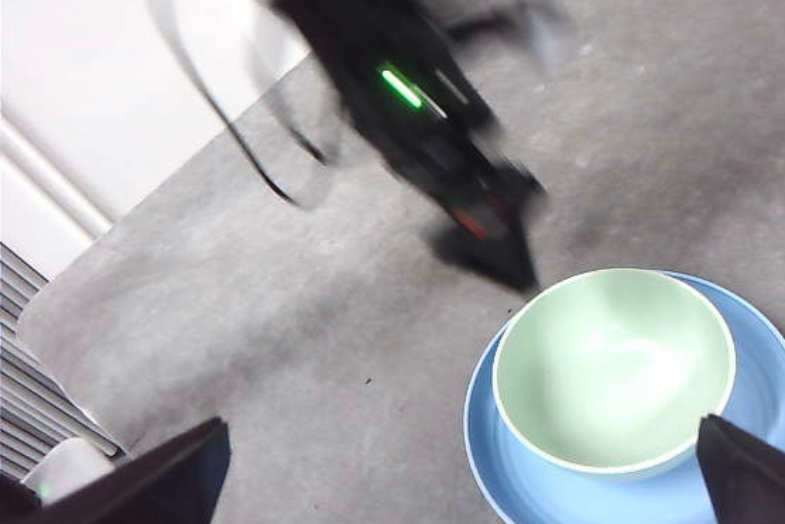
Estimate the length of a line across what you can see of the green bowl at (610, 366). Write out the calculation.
Actual size ≈ 13.5 cm
Edge pixels: (493, 372), (733, 372)
Size in pixels = 733 - 493 = 240 px
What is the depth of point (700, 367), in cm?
38.8
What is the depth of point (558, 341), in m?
0.43
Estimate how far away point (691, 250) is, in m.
0.47
